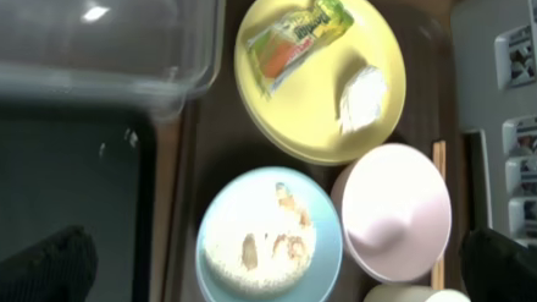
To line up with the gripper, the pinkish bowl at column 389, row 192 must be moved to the left in this image.
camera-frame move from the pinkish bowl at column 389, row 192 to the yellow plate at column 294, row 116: 9.6cm to the left, 7.6cm up and 1.5cm back
